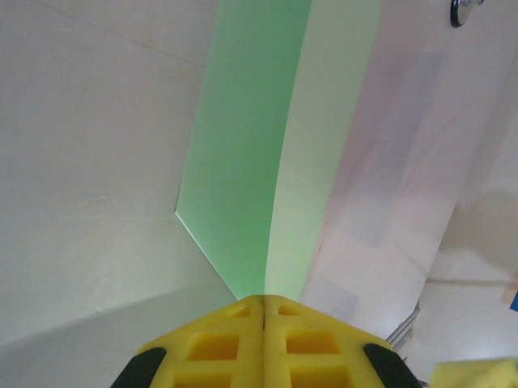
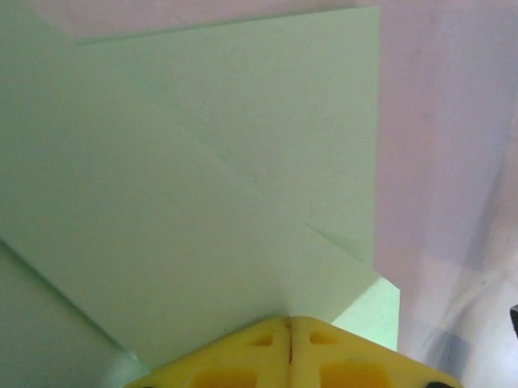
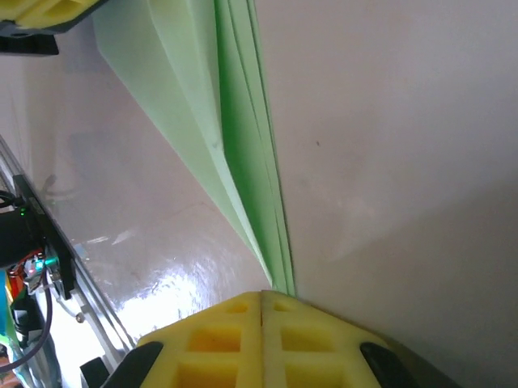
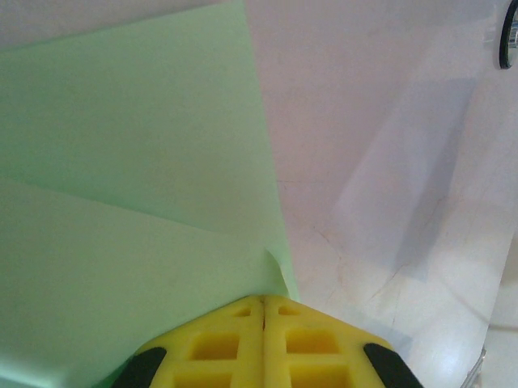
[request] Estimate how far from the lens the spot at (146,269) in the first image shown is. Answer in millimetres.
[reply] 105 millimeters.
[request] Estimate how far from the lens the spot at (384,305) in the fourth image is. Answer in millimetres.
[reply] 168 millimeters.
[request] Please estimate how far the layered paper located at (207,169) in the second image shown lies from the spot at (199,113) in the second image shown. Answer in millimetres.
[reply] 9 millimeters.
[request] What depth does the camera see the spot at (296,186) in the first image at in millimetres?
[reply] 154 millimeters.
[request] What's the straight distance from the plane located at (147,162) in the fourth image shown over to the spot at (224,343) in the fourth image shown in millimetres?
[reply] 44 millimeters.
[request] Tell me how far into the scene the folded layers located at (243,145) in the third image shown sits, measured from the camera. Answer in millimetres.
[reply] 90 millimeters.
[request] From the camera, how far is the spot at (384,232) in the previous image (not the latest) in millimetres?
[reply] 65 millimeters.
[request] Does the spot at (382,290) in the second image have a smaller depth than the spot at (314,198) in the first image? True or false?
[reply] True.
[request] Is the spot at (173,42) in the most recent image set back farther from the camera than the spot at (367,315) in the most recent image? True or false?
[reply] False.
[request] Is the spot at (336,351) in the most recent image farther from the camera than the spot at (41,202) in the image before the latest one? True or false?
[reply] False.
